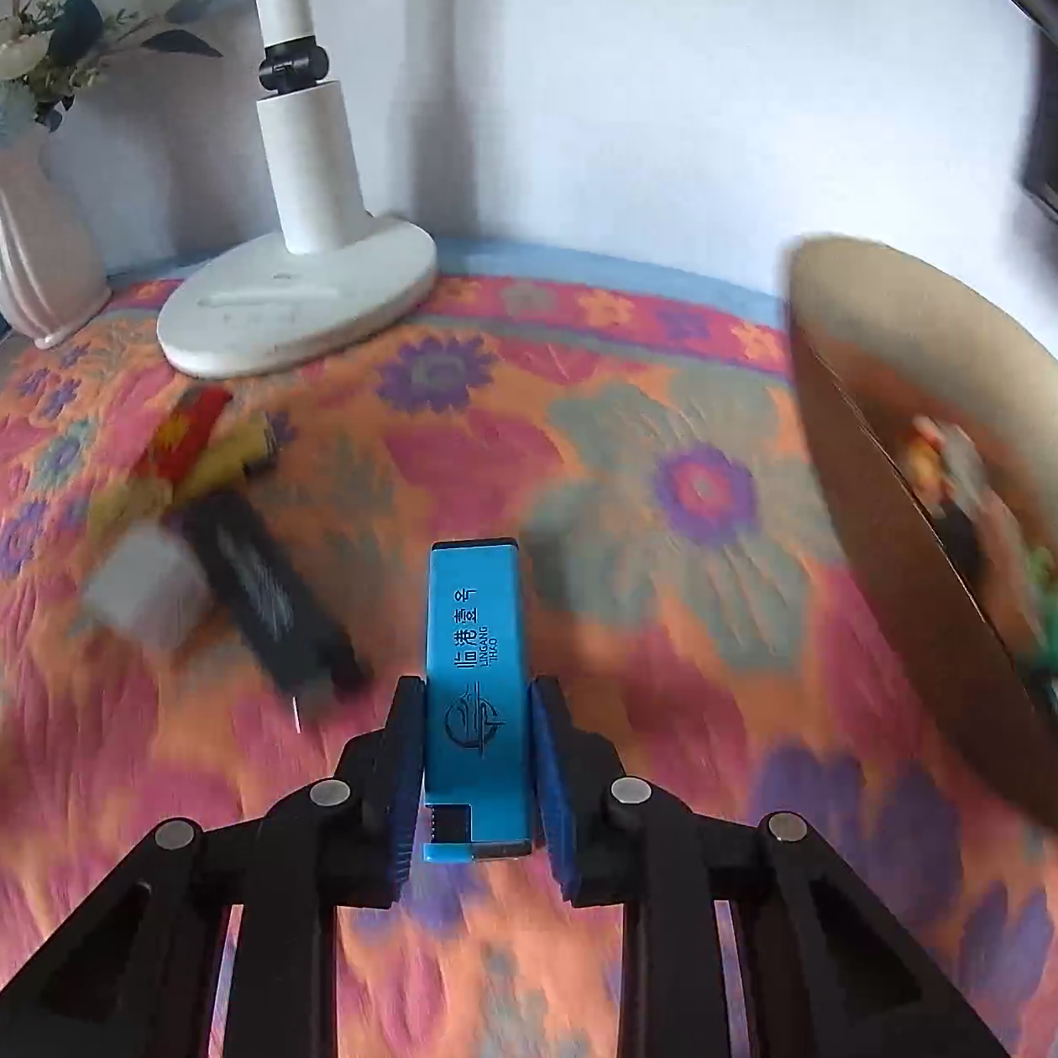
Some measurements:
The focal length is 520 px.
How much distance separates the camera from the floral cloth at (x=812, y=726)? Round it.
11 centimeters

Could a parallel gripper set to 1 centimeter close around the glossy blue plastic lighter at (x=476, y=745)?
no

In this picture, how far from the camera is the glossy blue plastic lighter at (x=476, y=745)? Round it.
11 centimeters

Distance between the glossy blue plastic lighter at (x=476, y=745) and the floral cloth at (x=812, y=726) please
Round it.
9 centimeters

